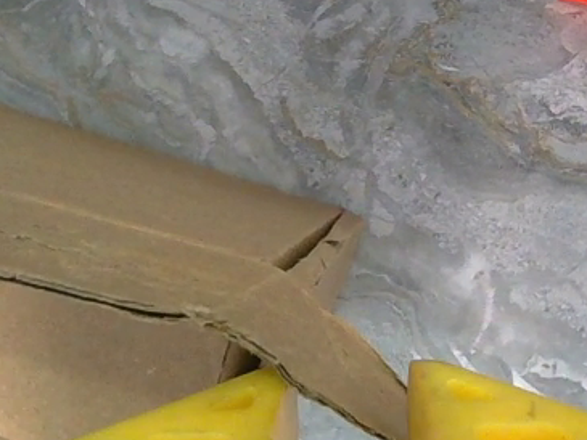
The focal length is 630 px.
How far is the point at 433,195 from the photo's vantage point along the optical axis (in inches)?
11.09

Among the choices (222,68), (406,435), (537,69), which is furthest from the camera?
(222,68)

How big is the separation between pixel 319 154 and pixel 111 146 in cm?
9.4

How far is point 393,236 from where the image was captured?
0.938 feet

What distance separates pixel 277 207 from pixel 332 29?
0.09 m

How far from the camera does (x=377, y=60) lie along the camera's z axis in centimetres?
28.2

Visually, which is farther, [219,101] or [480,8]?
[219,101]

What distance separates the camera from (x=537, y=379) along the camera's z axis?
0.916 ft

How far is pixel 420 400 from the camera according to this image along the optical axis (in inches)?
3.24

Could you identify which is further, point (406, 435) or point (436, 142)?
point (436, 142)

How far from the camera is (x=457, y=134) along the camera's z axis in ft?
0.91

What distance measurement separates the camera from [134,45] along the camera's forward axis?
11.84 inches

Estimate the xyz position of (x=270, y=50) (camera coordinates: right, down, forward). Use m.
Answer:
(-0.010, -0.079, 0.290)

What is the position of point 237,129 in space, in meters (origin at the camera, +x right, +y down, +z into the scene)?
(-0.026, -0.043, 0.295)

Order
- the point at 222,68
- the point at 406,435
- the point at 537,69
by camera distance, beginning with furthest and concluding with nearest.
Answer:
the point at 222,68
the point at 537,69
the point at 406,435

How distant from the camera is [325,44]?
0.28 meters

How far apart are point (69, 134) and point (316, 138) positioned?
113mm

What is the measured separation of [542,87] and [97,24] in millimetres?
212

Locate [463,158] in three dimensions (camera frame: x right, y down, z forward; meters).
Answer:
(0.077, -0.028, 0.278)

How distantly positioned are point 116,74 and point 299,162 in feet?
0.32

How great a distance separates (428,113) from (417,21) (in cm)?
4.3

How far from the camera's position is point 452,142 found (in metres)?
0.28
